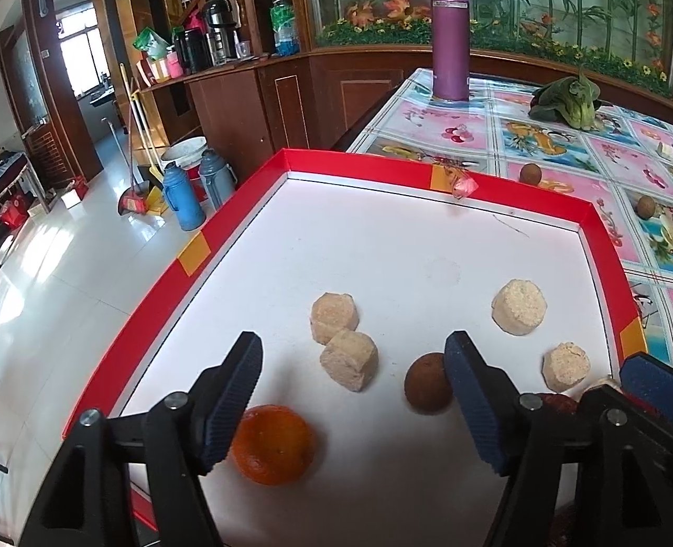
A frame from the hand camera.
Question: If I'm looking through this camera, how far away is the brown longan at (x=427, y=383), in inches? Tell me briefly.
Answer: The brown longan at (x=427, y=383) sits about 4.7 inches away.

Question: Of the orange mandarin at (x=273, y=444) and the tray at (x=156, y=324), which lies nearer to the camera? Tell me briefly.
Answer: The orange mandarin, it seems.

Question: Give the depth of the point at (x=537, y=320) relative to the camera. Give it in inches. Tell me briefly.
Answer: The point at (x=537, y=320) sits about 5.6 inches away.

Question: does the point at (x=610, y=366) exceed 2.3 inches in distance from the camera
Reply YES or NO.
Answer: YES

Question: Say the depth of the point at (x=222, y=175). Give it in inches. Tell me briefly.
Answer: 56.7 inches from the camera.

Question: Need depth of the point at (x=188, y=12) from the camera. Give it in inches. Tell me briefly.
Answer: That's 50.0 inches.

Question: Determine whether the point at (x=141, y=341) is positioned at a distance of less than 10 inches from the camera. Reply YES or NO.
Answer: YES

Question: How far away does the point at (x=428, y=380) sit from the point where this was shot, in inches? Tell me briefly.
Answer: It's roughly 4.7 inches from the lens.

